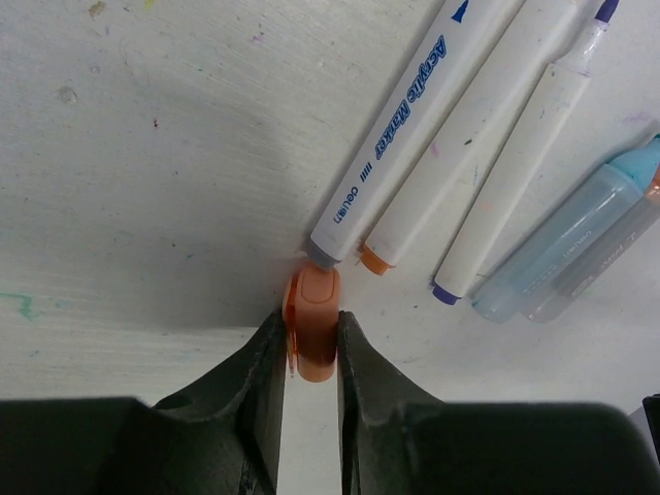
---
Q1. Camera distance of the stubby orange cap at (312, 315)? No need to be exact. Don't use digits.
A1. five inches

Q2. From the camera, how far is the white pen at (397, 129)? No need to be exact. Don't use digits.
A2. four inches

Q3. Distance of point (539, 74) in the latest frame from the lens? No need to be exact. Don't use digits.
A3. five inches

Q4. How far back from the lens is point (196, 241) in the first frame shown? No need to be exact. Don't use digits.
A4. five inches

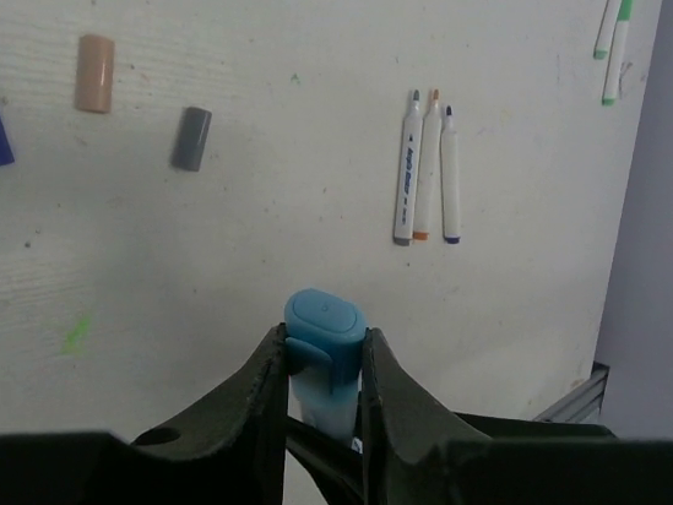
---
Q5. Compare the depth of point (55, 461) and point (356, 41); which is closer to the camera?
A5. point (55, 461)

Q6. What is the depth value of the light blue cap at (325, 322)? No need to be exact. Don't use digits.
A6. six inches

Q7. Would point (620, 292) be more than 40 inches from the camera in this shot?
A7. no

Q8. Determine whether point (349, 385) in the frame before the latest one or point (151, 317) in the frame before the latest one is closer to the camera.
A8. point (349, 385) in the frame before the latest one

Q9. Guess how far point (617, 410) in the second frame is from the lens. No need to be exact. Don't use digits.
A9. thirty inches

